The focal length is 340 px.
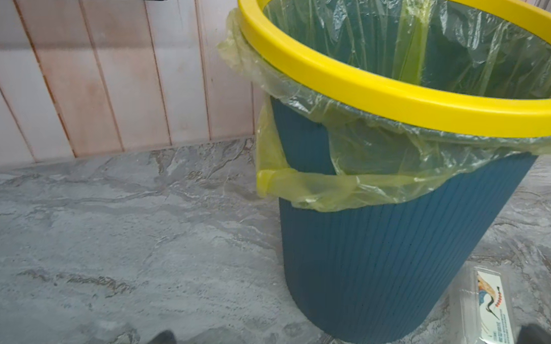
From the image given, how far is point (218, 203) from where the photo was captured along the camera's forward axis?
0.520 meters

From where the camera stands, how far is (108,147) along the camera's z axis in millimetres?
625

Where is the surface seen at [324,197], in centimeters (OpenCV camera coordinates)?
(3.0, 1.4, 20.0)

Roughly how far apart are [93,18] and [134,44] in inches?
2.11

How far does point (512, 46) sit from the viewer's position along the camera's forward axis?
0.284 meters

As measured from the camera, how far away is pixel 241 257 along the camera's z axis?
45.3 cm

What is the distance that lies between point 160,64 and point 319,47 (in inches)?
12.08

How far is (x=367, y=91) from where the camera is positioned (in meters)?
0.154

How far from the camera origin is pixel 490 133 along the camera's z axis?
14.4cm

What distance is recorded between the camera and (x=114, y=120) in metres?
0.601

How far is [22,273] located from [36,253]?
0.025 metres

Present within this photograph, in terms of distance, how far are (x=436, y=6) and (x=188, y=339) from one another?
417mm

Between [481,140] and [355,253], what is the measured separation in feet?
0.474

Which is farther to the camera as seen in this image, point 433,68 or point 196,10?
point 196,10

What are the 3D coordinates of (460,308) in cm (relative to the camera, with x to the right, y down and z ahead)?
(19.8, 13.7, 34.1)

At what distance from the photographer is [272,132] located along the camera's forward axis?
27.0 centimetres

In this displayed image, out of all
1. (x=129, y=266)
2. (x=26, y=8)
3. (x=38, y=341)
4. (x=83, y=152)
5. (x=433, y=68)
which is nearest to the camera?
(x=433, y=68)

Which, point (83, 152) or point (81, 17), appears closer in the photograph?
point (81, 17)

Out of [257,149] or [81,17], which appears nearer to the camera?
[257,149]

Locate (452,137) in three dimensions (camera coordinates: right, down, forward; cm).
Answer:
(8.5, -1.5, 14.9)

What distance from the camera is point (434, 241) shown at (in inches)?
9.36

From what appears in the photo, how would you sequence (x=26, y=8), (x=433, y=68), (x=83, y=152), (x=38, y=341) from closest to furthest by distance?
1. (x=433, y=68)
2. (x=38, y=341)
3. (x=26, y=8)
4. (x=83, y=152)

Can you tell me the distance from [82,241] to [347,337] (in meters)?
0.335
